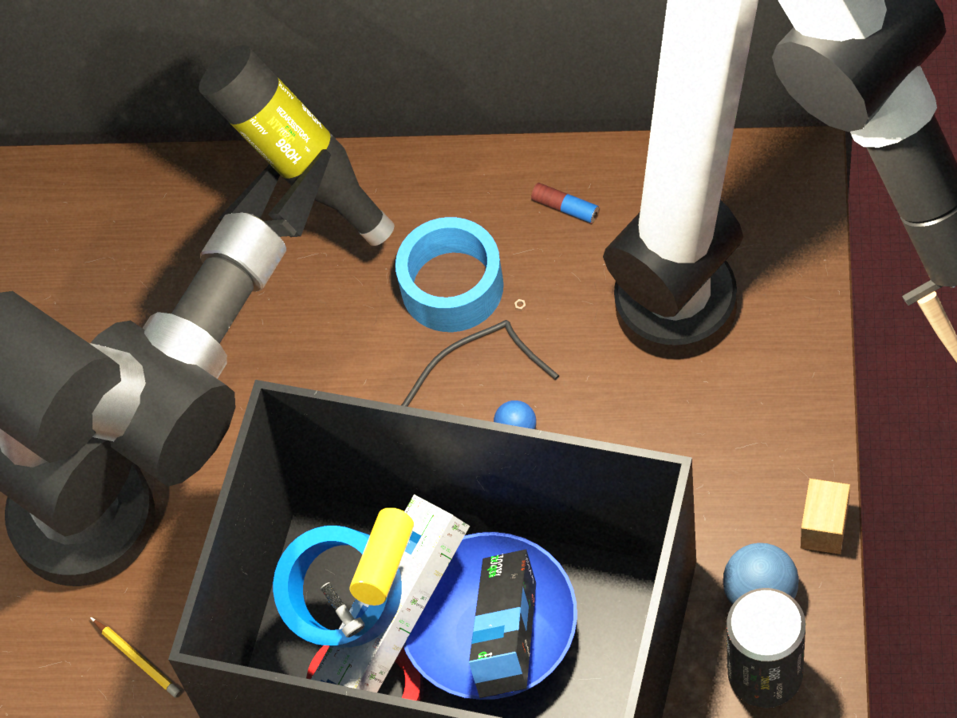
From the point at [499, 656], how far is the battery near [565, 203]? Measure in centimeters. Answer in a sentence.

The Euclidean distance from the point at [499, 656] to the battery near [565, 203] measures 54 centimeters.

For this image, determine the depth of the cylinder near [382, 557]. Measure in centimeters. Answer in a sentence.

From the viewpoint of this photo, the cylinder near [382, 557] is 218 centimeters away.

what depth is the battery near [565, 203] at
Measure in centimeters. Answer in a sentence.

In camera coordinates, the battery near [565, 203] has a depth of 252 centimeters.

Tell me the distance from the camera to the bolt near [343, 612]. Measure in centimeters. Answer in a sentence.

Measured from the camera, the bolt near [343, 612] is 220 centimeters away.

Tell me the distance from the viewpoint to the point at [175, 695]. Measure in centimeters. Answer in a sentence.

In this image, the depth of the point at [175, 695] is roughly 234 centimeters.

